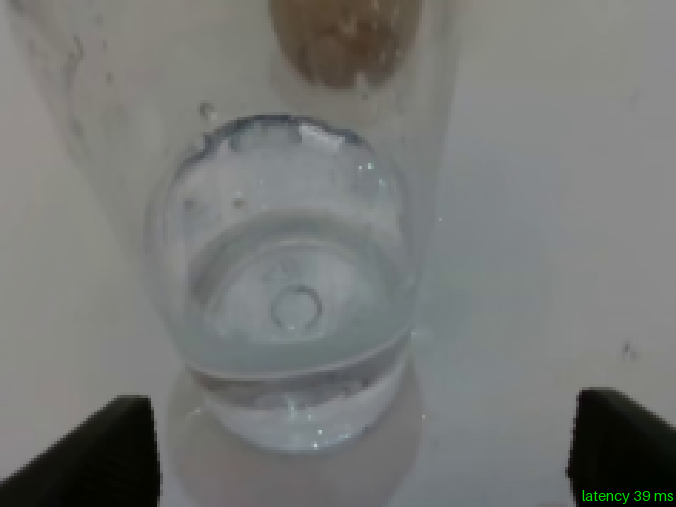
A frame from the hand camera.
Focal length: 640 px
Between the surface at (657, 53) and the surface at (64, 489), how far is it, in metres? ~0.235 m.
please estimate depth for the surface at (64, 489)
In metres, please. ~0.083 m.
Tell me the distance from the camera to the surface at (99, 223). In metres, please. ~0.181 m.
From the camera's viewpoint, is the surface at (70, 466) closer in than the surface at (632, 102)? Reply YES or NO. YES.
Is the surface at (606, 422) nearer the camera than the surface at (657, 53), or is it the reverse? The surface at (606, 422).
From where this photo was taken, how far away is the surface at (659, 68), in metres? ~0.227 m.
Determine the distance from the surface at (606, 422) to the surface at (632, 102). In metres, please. ~0.145 m.
